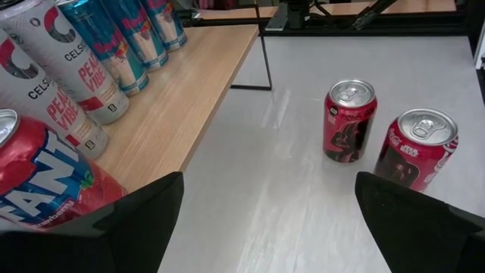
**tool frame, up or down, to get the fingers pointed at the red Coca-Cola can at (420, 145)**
To aim directly at the red Coca-Cola can at (420, 145), the end effector must shift, in its own frame, down.

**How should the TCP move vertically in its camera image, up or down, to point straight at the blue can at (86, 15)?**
For the jaws to point directly at the blue can at (86, 15), the camera frame direction is up.

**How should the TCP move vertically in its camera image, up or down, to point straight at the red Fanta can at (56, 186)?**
For the jaws to point directly at the red Fanta can at (56, 186), the camera frame direction is down.

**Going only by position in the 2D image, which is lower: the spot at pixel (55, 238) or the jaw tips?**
The spot at pixel (55, 238) is lower in the 2D image.

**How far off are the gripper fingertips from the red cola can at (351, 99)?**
The straight-line distance between the gripper tips and the red cola can at (351, 99) is 23.6 centimeters.

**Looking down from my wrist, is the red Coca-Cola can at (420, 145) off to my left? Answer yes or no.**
No.

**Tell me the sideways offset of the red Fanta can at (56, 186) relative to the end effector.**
The lateral offset of the red Fanta can at (56, 186) from the gripper fingertips is 13.4 centimeters to the left.

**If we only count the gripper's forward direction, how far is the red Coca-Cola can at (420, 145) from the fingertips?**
Along the gripper's pointing direction, the red Coca-Cola can at (420, 145) lies ahead of the fingertips by 13.7 centimeters.

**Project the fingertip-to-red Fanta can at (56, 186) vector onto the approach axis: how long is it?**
For the fingertips to be even with the red Fanta can at (56, 186), the arm must advance 4.2 centimeters.

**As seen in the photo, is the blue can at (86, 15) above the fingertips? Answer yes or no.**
Yes.

